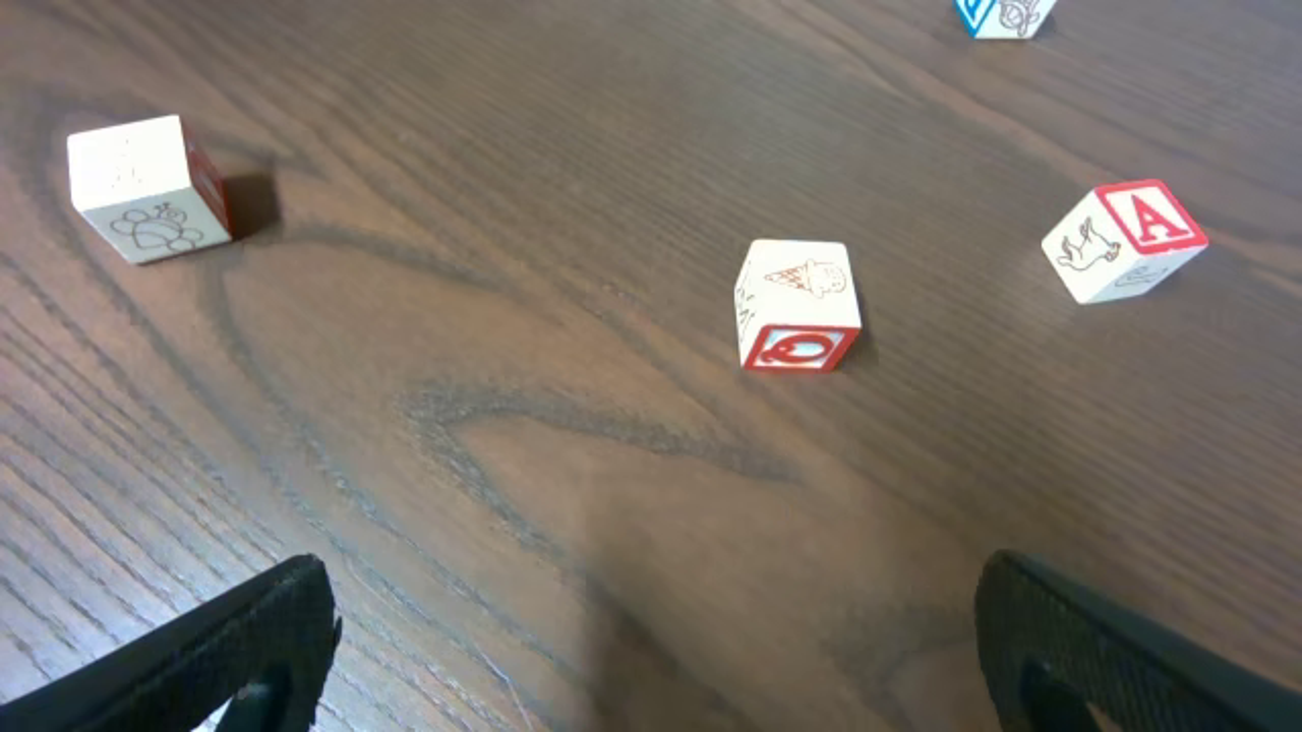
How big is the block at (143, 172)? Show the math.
Physical span: about 4.1 cm
Opposite edges: (134, 122), (159, 256)
Span in the image = sqrt((159 - 134)^2 + (256 - 122)^2) = 136 px
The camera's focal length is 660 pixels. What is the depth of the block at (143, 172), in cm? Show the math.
Distance from the camera = focal length * physical span / span in the image = 660 * 4.1 / 136 = 19.9 cm
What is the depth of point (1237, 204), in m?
0.27
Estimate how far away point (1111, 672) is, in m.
0.07
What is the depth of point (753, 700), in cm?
16.8
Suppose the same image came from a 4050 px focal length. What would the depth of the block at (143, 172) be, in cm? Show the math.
Distance from the camera = focal length * physical span / span in the image = 4050 * 4.1 / 136 = 122.1 cm
